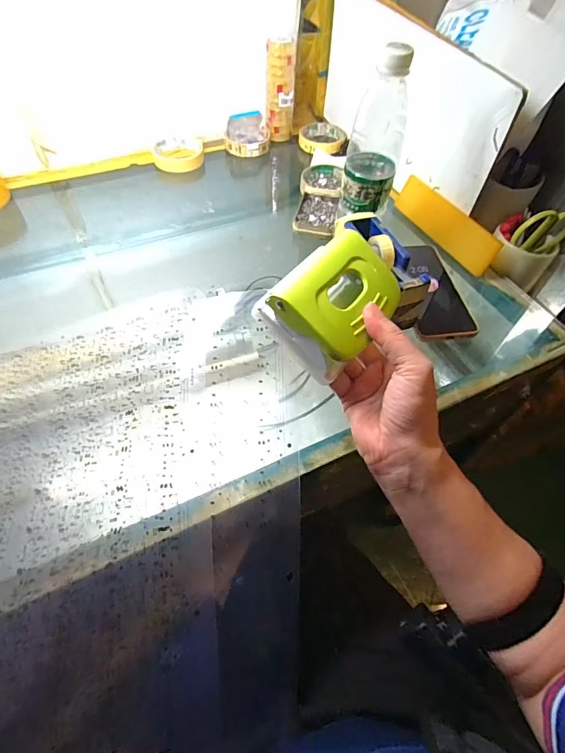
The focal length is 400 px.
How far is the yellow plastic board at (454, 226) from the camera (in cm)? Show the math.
Endpoints: (401, 191), (492, 263)
Actual span ≈ 16.5 cm
Span in pixels = √((492 - 401)² + (263 - 191)²) = 116 px
Depth = focal length × actual span / span in pixels = 400 × 16.5 / 116 = 56.9 cm
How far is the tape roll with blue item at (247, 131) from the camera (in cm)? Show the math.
Endpoints: (246, 112), (246, 158)
Actual span ≈ 8.2 cm
Span in pixels = 158 - 112 = 46 px
Depth = focal length × actual span / span in pixels = 400 × 8.2 / 46 = 71.3 cm
